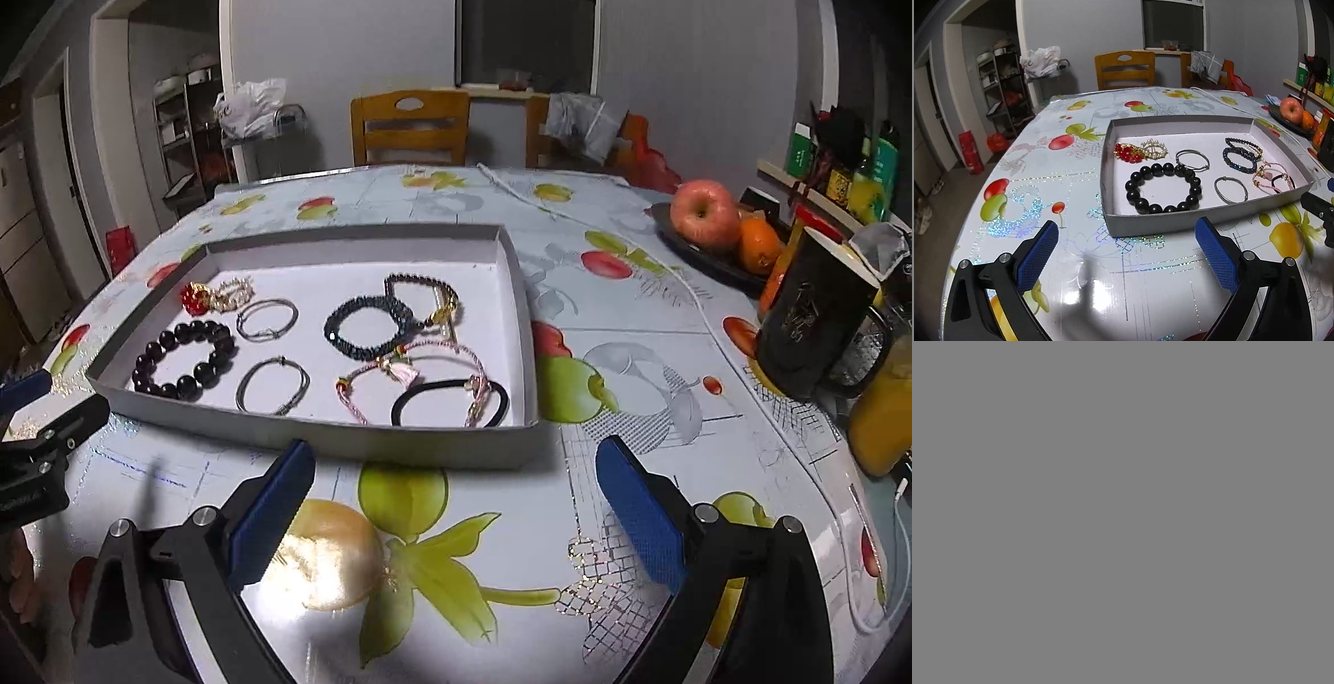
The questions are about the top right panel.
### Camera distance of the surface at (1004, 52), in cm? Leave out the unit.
145

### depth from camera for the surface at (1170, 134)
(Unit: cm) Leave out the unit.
29

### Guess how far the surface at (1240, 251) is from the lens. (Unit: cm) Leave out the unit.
7

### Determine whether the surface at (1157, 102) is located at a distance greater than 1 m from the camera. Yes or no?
No

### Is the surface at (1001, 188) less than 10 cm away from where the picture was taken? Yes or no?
No

